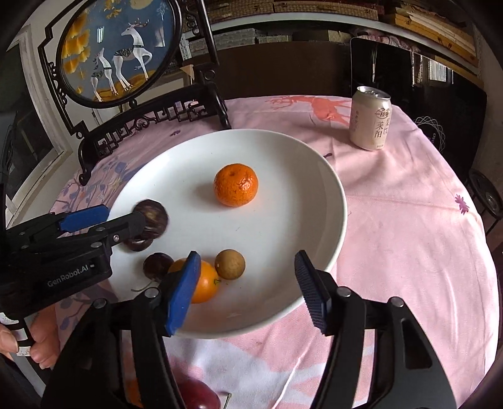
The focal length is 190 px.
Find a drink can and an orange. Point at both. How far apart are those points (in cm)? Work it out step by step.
Drink can: at (371, 105), depth ≈ 19.8 cm
Orange: at (236, 182), depth ≈ 18.6 cm
Difference across the image ≈ 21.0 cm
Depth difference = 19.8 - 18.6 = 1.2 cm
Total distance = √(difference across the image² + depth difference²) = √(21.0² + 1.2²) = 21.0 cm
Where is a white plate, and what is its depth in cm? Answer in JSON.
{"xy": [297, 210], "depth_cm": 18.8}
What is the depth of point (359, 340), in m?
0.04
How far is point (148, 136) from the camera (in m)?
0.41
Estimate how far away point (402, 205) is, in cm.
16.8
